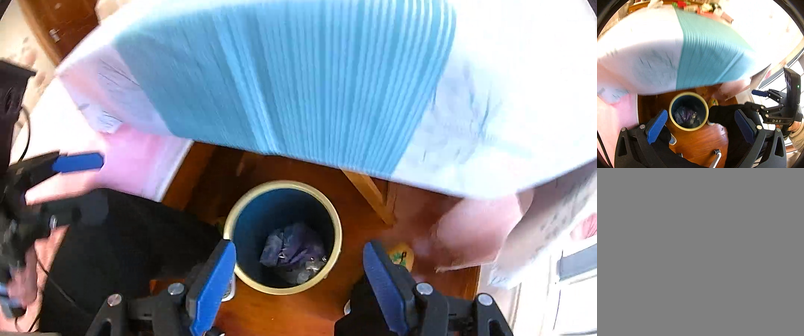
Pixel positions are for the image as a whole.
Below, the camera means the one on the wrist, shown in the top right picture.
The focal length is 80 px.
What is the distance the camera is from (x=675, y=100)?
463mm

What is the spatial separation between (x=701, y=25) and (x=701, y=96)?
0.714 meters

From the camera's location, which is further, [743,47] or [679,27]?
[743,47]

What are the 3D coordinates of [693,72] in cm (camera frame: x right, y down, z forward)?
(-1.4, -3.0, 16.0)

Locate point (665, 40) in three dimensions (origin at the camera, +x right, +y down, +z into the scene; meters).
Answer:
(-0.045, -0.060, 0.082)

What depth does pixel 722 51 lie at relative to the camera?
0.425ft

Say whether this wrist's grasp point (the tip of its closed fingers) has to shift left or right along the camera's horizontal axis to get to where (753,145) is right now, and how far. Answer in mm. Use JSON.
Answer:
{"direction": "right", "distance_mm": 43}

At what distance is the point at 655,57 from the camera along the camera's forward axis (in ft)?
0.312

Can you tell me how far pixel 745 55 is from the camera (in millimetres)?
161

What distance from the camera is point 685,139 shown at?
558mm

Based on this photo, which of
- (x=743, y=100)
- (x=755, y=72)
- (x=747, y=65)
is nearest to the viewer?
(x=747, y=65)

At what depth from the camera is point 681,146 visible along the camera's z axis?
0.516 metres

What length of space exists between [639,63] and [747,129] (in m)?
0.165

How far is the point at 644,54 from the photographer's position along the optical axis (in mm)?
82

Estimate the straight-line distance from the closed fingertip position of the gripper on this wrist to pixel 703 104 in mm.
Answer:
388

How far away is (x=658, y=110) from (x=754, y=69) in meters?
0.728

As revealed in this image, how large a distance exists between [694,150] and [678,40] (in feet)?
2.468

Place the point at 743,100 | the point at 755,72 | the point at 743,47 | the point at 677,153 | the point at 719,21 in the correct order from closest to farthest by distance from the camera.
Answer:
the point at 743,47, the point at 719,21, the point at 755,72, the point at 677,153, the point at 743,100

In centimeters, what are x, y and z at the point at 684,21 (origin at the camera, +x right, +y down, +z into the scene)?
(-3.4, -13.7, 12.2)

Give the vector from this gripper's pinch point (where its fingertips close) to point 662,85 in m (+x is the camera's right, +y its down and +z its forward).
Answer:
(-0.082, -0.039, 0.030)

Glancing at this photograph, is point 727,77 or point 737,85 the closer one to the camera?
point 727,77

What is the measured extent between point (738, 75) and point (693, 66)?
7.07 inches

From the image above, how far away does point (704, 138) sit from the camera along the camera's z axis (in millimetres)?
612

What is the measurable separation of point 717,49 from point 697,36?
4.1 cm

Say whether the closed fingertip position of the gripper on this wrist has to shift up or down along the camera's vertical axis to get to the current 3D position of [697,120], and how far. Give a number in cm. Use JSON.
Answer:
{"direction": "down", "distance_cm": 22.9}

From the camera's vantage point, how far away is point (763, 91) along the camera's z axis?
0.620 feet
